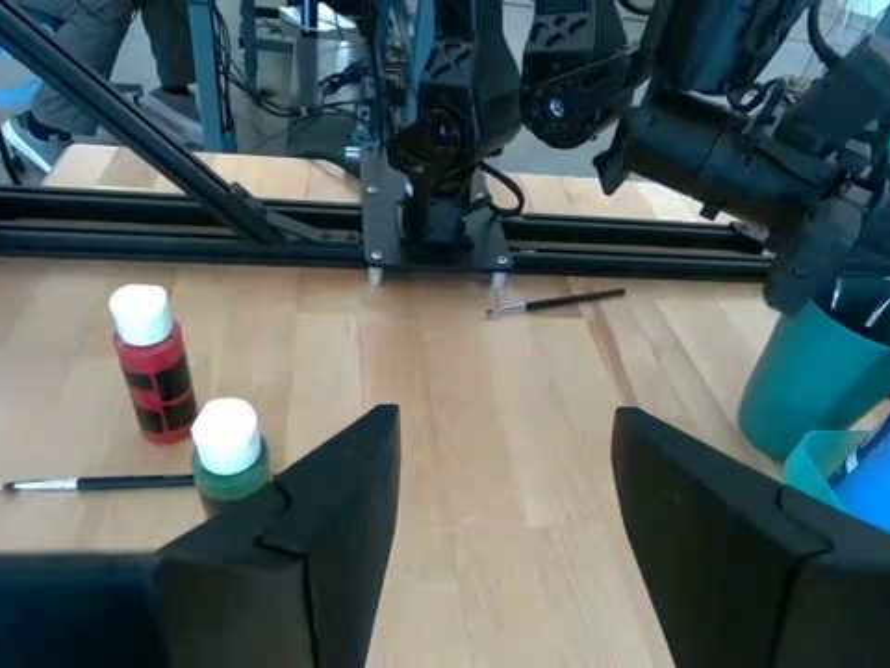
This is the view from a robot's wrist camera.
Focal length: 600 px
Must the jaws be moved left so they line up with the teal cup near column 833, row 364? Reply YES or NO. NO.
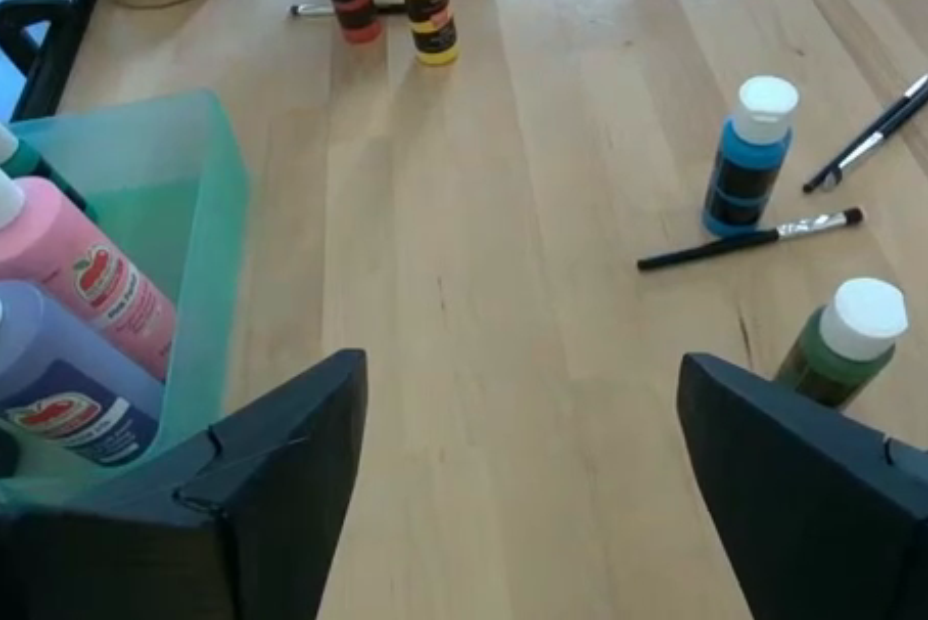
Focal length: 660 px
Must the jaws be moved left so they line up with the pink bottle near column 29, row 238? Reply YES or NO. YES.
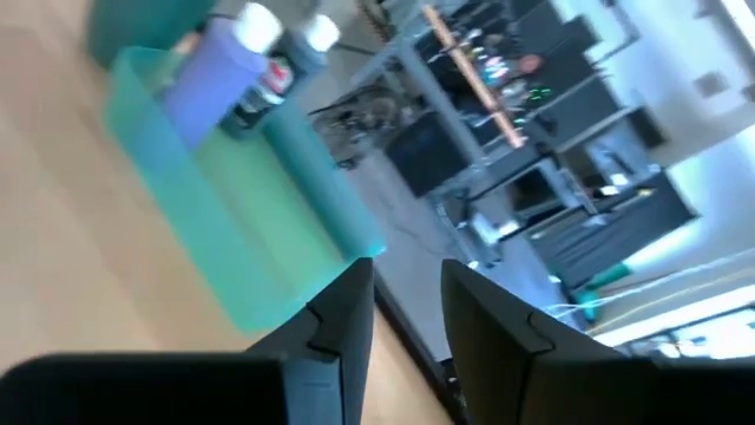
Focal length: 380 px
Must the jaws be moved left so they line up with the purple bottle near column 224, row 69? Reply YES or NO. YES.
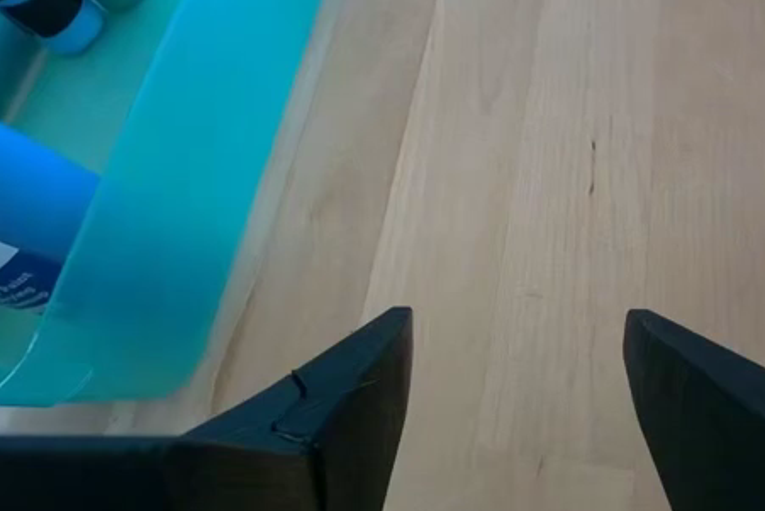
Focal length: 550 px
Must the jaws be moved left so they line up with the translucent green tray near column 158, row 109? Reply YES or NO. YES.
